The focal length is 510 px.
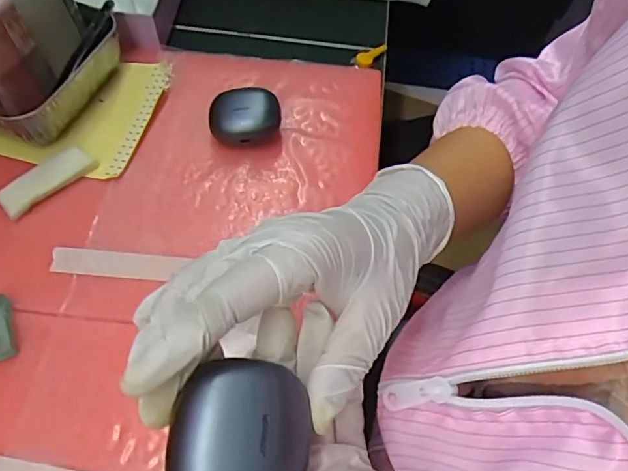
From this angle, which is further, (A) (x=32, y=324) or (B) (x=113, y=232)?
(B) (x=113, y=232)

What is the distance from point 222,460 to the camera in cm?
18.1

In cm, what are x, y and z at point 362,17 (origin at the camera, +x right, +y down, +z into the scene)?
(5.2, -23.6, 55.2)

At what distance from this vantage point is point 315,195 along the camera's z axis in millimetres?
405

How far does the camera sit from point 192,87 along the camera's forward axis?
453 millimetres

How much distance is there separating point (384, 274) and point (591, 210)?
86mm

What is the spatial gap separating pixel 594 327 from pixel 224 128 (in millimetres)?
305

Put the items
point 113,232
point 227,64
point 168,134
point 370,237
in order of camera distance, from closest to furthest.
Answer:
point 370,237, point 113,232, point 168,134, point 227,64

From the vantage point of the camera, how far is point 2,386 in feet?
1.051

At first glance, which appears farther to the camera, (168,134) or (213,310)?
(168,134)

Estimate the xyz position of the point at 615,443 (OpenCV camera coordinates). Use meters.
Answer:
(0.097, 0.067, 0.164)

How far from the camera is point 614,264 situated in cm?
19.0

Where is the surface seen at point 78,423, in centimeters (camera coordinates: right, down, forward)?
(-13.9, 11.1, 31.1)

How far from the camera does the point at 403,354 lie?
0.248m

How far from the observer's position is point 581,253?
195 mm

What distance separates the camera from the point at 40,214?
382mm

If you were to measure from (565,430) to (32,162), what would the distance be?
0.400 m

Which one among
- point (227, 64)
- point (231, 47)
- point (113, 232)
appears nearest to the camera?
point (113, 232)

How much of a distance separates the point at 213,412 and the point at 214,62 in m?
0.363

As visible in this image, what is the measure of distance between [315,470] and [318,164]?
0.260 metres

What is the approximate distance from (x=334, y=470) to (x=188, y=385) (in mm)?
72

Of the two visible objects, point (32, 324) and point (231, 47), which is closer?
point (32, 324)

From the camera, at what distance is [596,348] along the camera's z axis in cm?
18.4
